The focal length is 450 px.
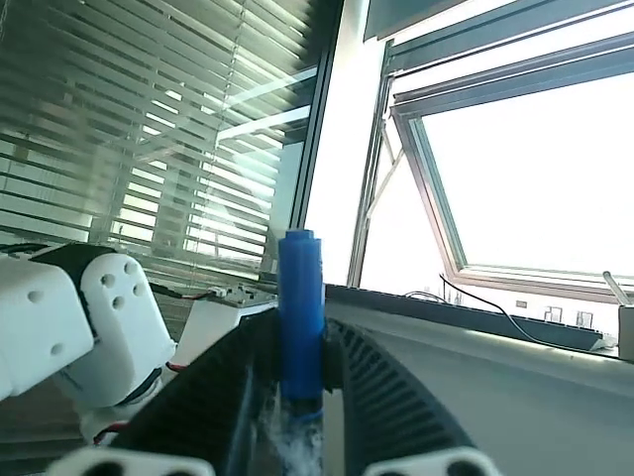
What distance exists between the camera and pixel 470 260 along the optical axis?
108.0cm

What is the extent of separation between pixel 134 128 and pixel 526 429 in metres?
0.648

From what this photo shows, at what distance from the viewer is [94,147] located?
634mm

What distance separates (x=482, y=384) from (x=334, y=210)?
457 mm

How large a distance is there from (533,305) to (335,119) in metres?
0.573

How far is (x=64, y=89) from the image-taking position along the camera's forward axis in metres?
0.606

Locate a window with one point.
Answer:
(535, 178)

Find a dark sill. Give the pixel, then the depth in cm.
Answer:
(515, 332), 46.9 cm

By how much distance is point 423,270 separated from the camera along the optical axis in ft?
3.500

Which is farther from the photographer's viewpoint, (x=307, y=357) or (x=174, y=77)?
(x=174, y=77)

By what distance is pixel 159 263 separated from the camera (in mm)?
698

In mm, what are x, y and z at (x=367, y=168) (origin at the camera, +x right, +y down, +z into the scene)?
(80, -148, 937)

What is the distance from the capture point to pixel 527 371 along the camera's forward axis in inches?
18.81

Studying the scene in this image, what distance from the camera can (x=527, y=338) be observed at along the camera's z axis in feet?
1.514

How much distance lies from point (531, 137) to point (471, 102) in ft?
0.423

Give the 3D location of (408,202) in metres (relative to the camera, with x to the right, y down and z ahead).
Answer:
(0.185, -0.083, 1.031)

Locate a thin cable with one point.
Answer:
[472, 296]

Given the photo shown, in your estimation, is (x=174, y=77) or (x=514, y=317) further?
(x=174, y=77)

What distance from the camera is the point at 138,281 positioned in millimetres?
183

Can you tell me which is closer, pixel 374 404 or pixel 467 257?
pixel 374 404
